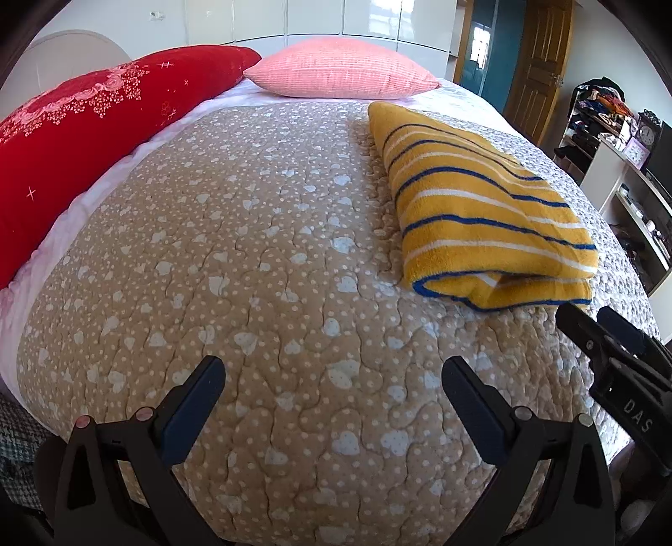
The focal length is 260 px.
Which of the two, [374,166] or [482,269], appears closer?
[482,269]

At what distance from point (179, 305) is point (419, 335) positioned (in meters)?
0.156

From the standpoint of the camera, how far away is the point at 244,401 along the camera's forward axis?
0.398 ft

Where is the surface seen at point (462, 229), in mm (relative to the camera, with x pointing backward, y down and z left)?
(-139, -32, -77)

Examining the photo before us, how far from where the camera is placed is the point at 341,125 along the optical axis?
0.362m

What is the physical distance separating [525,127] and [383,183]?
2.844 meters

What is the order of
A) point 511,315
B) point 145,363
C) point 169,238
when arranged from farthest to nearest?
point 169,238, point 511,315, point 145,363

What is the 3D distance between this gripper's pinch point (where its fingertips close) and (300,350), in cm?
2.2

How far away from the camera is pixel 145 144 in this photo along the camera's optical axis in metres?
0.354

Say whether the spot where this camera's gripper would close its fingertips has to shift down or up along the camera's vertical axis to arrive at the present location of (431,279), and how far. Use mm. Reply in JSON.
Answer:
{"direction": "up", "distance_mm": 36}

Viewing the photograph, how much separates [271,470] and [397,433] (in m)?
0.067

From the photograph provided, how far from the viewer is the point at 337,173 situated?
25.8 cm

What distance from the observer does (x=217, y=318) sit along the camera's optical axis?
0.490ft

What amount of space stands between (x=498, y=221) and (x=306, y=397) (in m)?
0.163

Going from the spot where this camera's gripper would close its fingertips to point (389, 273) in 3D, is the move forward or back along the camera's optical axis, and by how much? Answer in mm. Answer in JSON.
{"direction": "forward", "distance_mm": 46}

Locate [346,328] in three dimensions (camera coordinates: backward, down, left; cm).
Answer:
(-15.0, 2.7, -0.7)

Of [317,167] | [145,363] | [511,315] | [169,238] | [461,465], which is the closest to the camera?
[461,465]

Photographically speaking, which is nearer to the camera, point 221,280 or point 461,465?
point 461,465

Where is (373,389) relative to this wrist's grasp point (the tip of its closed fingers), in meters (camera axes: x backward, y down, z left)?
(0.002, 0.022, -0.021)

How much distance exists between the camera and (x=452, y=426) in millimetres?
116

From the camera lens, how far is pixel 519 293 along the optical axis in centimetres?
15.1

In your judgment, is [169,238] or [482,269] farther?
[169,238]

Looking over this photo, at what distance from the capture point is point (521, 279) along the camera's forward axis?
0.153 metres

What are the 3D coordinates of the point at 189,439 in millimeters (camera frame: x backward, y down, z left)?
(-66, 54, 49)

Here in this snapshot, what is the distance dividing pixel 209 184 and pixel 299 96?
1.285ft

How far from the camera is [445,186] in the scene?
153mm

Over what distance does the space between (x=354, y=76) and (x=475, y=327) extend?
527mm
